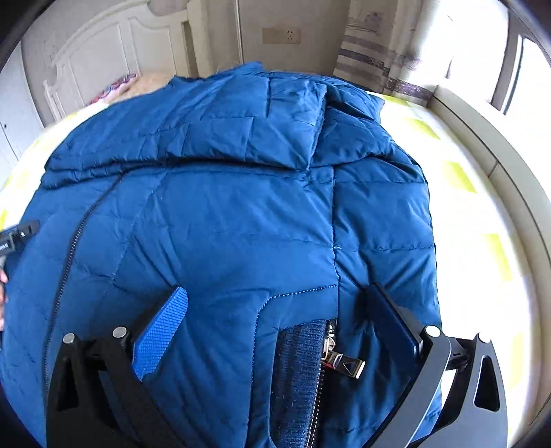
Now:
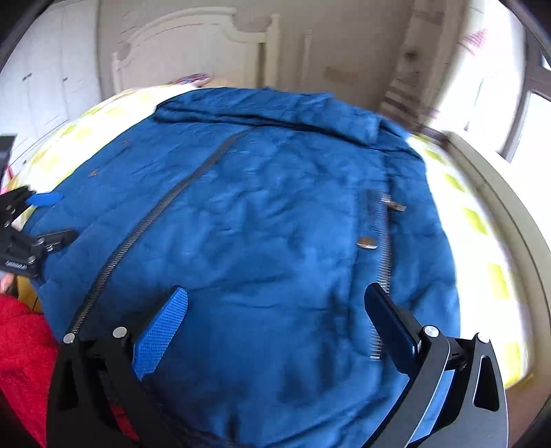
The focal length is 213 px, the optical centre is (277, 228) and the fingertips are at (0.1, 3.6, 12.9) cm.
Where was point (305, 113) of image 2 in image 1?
[174, 132]
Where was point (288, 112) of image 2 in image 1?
[152, 139]
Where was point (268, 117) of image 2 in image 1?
[126, 158]
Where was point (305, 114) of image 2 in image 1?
[174, 134]
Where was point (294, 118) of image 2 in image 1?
[159, 148]
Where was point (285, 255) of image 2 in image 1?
out of view
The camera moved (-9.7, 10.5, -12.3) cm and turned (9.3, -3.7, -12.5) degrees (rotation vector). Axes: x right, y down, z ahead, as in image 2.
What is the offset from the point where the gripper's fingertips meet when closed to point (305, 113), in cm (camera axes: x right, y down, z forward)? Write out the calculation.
Match in image 1: (174, 132)
Lens distortion: too large to triangulate
Estimated depth ~ 28.9 cm
Right of the camera ~ 4.2 cm
Down from the camera ~ -17.5 cm
Offset = (right, down, depth) - fingertips = (4.2, -17.5, 28.9) - (0.1, 3.6, 12.9) = (4.1, -21.1, 16.0) cm
Between the fingers? no
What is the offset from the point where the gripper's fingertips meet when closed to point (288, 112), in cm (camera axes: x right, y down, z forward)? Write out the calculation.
Match in image 1: (152, 139)
Lens distortion: too large to triangulate
Estimated depth ~ 29.2 cm
Right of the camera ~ 1.7 cm
Down from the camera ~ -17.6 cm
Offset = (right, down, depth) - fingertips = (1.7, -17.6, 29.2) - (0.1, 3.6, 12.9) = (1.6, -21.2, 16.3) cm
Between the fingers? no
